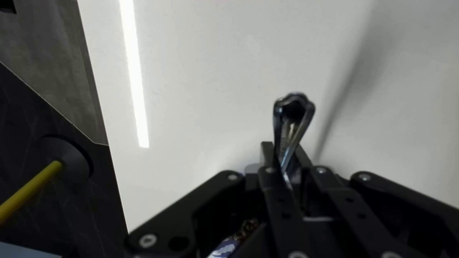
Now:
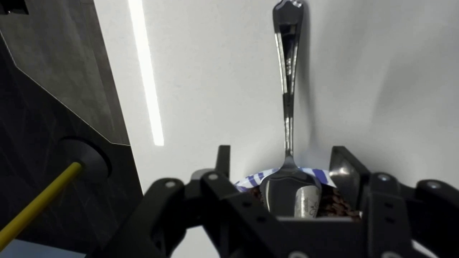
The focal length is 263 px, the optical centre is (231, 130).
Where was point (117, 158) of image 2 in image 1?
[99, 159]
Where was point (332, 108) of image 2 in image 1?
hidden
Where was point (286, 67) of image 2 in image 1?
moved
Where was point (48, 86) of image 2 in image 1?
[31, 82]
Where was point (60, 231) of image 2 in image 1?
[35, 231]
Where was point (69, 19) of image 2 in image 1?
[57, 16]
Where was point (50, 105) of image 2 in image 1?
[32, 102]
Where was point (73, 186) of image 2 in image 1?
[52, 186]
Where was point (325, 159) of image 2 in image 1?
hidden
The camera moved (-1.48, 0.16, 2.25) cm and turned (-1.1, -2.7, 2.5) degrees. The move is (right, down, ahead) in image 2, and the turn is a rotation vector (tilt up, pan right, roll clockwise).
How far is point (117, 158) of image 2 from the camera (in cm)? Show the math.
Match in image 1: (99, 159)
Lens distortion: small
Without the rotation = (99, 159) rotated by (1.1, 2.7, -2.5) degrees = (116, 159)
Shift in x = 116 - 117 = -1 px, too small to triangulate
Depth ≈ 155.8 cm
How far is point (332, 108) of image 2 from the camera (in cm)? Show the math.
Match in image 1: hidden, so can't triangulate
Depth ≈ 20.6 cm
